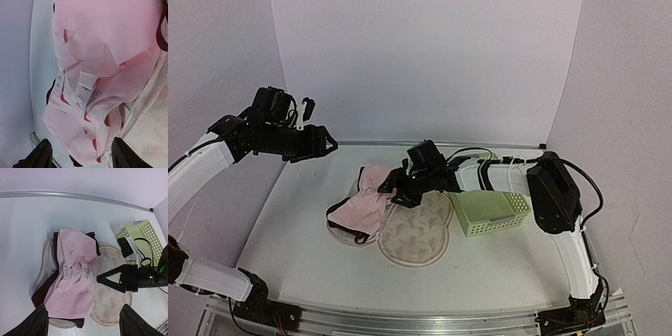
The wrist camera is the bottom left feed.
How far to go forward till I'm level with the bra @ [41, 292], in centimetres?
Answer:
15.8 centimetres
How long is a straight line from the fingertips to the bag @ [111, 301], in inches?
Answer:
13.9 inches
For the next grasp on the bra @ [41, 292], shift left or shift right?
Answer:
left
